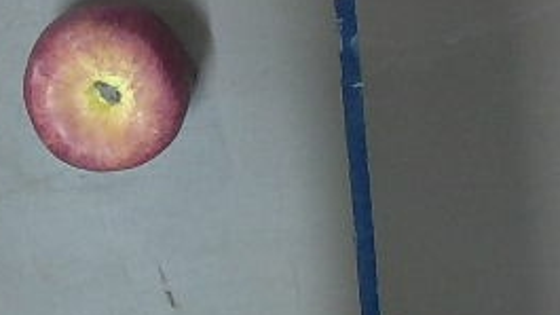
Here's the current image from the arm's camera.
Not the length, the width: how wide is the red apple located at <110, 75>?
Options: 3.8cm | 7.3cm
7.3cm
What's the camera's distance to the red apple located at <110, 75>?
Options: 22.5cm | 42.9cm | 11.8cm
42.9cm
